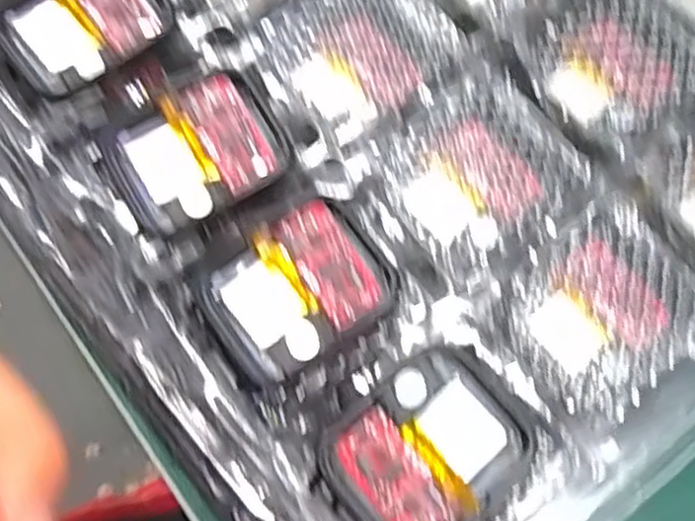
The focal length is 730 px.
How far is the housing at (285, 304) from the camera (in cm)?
17.8
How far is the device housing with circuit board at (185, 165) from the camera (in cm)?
19.0
